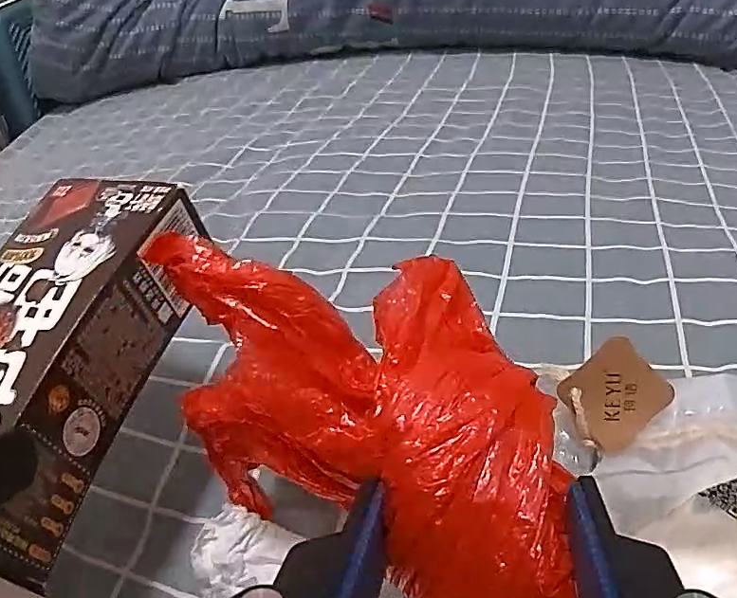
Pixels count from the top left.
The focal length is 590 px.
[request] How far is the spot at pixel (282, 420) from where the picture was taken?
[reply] 11.4cm or so.
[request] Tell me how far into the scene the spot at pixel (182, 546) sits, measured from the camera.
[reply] About 23.7cm from the camera.
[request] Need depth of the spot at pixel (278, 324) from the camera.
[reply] That's 12.0cm.
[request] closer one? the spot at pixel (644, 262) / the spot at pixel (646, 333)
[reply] The spot at pixel (646, 333) is the nearer one.
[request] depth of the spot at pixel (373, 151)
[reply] 53.5cm, roughly.
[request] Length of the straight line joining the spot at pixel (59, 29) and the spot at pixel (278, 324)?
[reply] Straight line: 99.3cm.
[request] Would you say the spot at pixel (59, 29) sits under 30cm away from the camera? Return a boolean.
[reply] False
